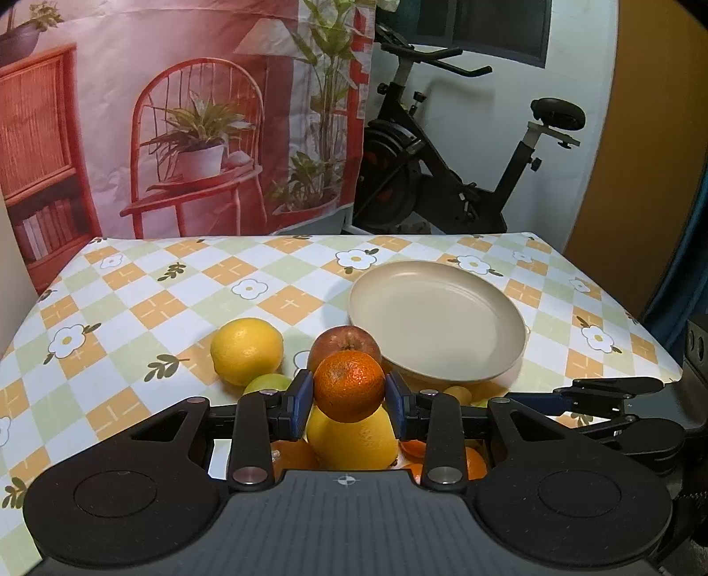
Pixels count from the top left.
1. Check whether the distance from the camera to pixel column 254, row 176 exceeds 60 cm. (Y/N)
Y.
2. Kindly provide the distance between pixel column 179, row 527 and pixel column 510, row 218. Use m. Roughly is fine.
1.60 m.
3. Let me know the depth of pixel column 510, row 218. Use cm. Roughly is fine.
138 cm.
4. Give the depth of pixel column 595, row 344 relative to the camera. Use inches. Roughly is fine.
13 in.
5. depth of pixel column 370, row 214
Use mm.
1499 mm.
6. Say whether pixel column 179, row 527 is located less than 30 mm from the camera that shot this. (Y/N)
N.
